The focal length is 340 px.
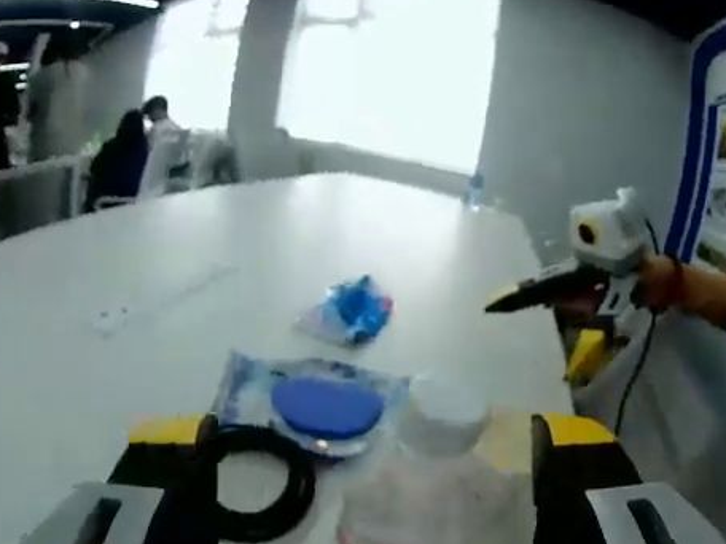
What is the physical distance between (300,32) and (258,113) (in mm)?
851

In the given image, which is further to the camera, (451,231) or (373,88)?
(373,88)

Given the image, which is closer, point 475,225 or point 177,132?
point 475,225

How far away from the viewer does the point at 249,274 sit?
0.56 meters

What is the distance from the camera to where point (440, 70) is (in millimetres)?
2139

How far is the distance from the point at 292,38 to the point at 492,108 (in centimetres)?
183.6

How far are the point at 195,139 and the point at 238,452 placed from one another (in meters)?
2.78

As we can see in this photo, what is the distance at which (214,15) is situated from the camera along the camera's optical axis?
261.3 centimetres

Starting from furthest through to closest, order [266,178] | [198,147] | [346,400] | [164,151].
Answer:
[198,147], [164,151], [266,178], [346,400]

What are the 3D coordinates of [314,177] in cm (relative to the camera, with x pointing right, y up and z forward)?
(-27.3, 53.1, 182.9)

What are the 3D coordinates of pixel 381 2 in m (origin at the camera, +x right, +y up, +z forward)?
(0.132, 2.184, 2.085)

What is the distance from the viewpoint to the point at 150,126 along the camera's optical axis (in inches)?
79.02

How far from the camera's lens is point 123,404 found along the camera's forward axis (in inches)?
9.80

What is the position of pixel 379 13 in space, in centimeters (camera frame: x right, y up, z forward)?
(11.9, 208.1, 212.8)

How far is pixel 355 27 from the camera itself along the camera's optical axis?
7.347 ft

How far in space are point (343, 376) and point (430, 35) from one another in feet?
8.57

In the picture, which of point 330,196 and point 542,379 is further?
point 330,196

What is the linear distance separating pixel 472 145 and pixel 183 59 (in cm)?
331.0

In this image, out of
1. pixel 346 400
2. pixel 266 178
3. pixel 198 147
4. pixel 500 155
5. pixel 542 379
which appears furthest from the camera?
pixel 198 147

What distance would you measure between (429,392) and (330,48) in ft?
9.80

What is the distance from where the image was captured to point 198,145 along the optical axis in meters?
2.31

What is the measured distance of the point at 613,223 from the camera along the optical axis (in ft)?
0.82

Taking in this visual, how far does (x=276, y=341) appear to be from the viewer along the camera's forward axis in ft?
1.33
